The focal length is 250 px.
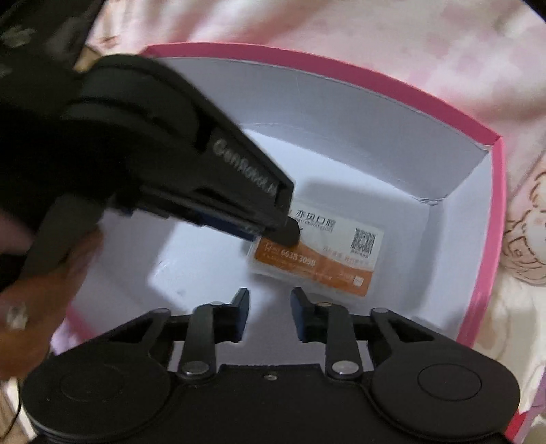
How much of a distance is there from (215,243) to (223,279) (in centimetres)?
3.1

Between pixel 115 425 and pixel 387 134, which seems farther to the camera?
pixel 387 134

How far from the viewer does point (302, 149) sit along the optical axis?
0.215 metres

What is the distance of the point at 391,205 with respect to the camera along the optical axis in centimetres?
18.6

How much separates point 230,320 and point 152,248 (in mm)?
147

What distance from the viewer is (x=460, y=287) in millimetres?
143

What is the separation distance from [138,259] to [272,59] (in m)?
0.199

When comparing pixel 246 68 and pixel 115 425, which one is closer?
pixel 115 425

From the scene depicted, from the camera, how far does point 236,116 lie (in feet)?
0.705

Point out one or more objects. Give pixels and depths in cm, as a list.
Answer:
- pink-rimmed open box (341, 68): 11.7 cm

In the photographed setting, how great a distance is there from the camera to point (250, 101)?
7.33 inches

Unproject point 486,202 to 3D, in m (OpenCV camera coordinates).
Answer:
(0.156, -0.024, 0.131)

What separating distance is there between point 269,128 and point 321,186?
0.071 meters

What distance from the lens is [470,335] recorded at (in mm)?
103

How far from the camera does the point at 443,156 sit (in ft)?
0.422

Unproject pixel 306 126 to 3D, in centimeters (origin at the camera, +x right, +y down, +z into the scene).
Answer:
(2.9, -8.6, 18.4)

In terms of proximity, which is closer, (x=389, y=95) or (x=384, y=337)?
(x=384, y=337)

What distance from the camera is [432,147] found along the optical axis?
129mm
